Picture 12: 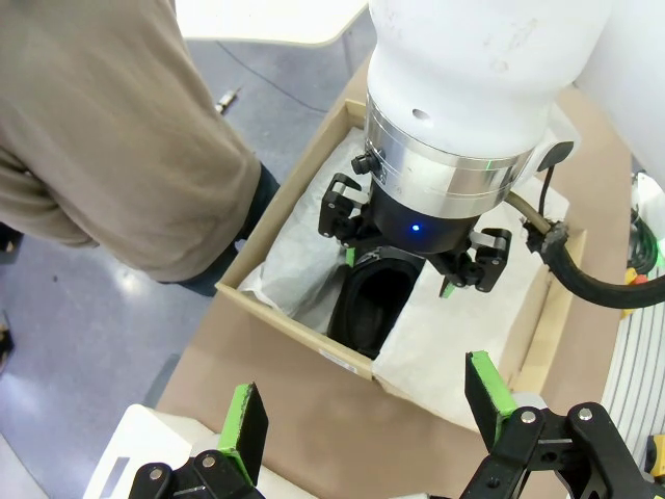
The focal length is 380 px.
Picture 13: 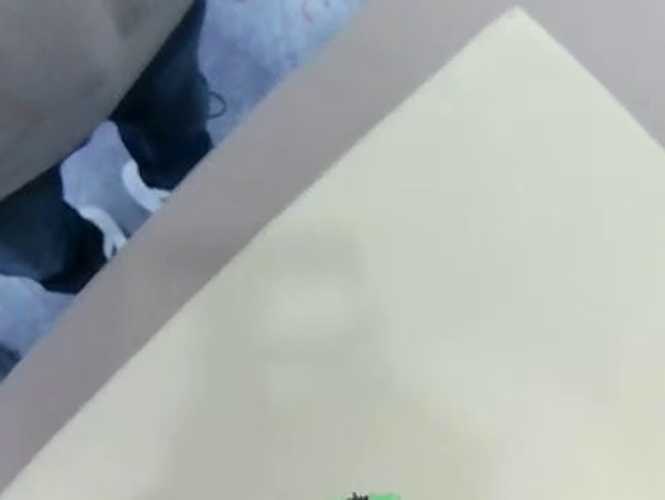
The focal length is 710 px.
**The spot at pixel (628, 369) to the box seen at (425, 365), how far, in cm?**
About 8.1 centimetres apart.

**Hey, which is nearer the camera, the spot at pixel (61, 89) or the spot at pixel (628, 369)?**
I'd say the spot at pixel (628, 369).

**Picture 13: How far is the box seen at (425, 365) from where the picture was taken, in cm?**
Close to 24.9 centimetres.

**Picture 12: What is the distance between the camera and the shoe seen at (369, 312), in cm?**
It's about 48.0 centimetres away.

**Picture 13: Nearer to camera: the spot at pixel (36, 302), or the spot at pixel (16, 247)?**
The spot at pixel (16, 247) is in front.

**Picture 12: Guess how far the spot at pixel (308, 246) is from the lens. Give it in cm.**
46.8 centimetres from the camera.

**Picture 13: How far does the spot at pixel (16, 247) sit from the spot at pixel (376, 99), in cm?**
Roughly 42.4 centimetres.

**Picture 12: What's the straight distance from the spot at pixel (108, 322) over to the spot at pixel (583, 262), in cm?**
Roughly 192.4 centimetres in a straight line.

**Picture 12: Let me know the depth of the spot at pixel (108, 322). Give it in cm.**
Its depth is about 164.2 centimetres.

